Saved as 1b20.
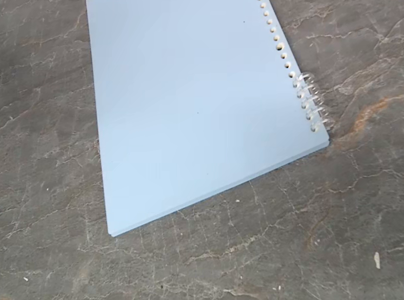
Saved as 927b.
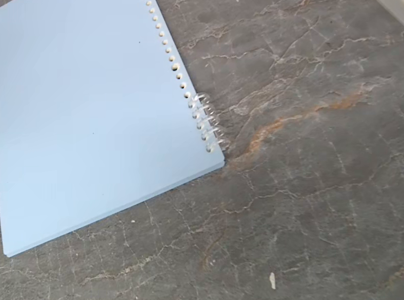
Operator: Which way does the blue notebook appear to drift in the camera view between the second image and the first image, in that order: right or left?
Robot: Right.
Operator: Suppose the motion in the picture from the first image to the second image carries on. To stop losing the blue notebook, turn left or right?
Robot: Left.
